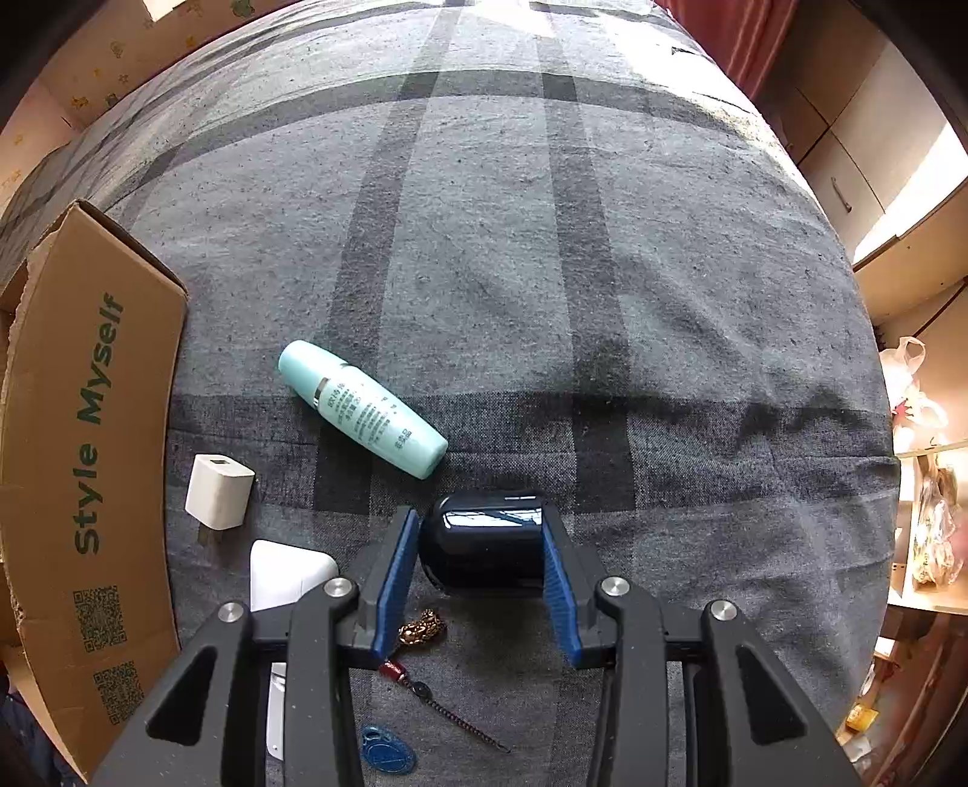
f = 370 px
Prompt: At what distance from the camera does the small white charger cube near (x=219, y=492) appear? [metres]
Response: 0.138 m from the camera.

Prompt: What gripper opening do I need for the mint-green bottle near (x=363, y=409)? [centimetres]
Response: Looks like 2.5 cm.

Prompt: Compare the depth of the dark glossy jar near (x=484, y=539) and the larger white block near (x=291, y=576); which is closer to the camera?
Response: The dark glossy jar is nearer.

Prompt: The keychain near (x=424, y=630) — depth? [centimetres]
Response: Roughly 14.2 cm from the viewpoint.

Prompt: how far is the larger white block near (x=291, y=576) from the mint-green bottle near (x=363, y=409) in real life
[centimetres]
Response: I'd say 8.3 cm.

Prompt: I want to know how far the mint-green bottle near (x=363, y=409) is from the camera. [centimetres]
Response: Estimated at 14.2 cm.

